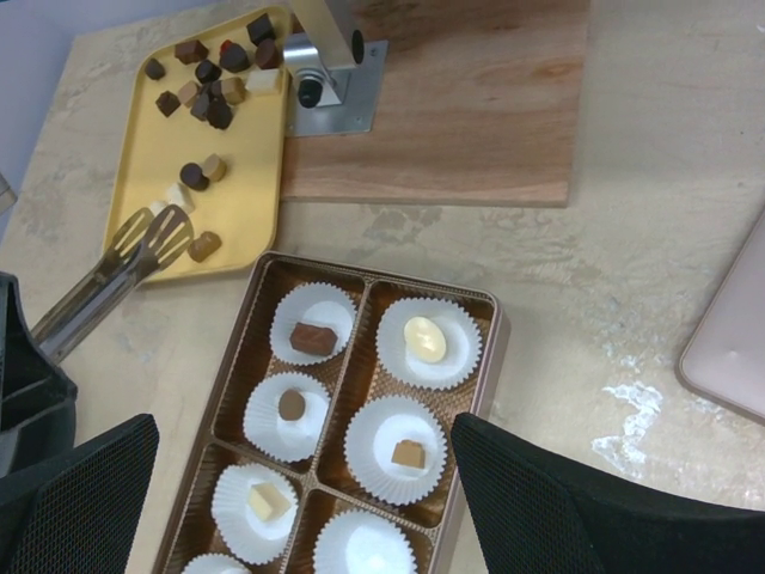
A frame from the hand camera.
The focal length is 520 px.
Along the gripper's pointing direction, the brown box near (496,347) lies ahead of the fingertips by 15 centimetres.
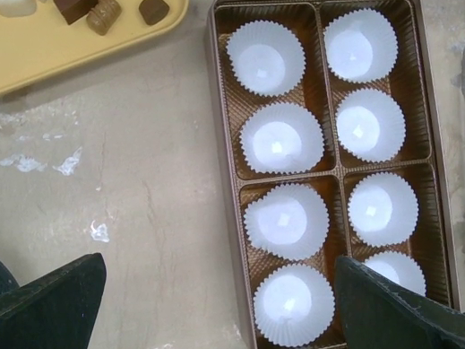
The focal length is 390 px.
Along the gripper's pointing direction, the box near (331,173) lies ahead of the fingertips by 17 centimetres.
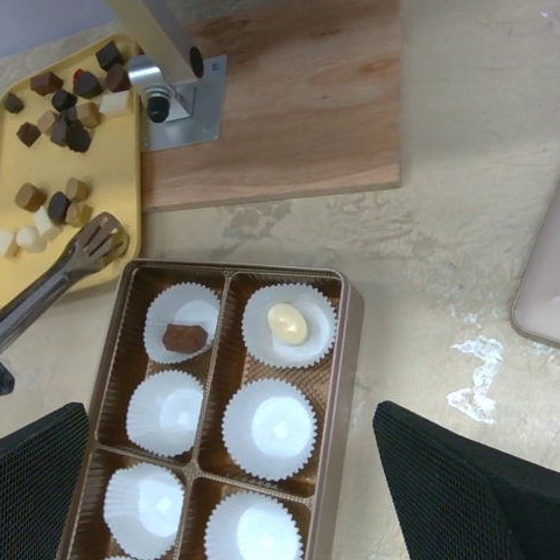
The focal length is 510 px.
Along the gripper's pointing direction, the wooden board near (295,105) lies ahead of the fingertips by 38 centimetres.
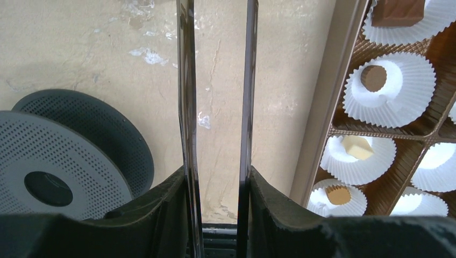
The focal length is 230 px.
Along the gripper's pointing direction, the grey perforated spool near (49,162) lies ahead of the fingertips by 5 centimetres.
